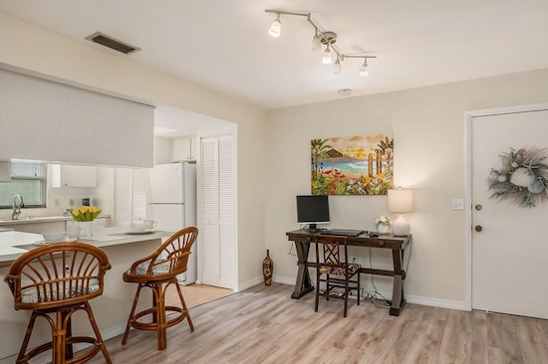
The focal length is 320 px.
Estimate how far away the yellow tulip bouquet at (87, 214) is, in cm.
290.0
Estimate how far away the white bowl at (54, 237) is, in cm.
254.5
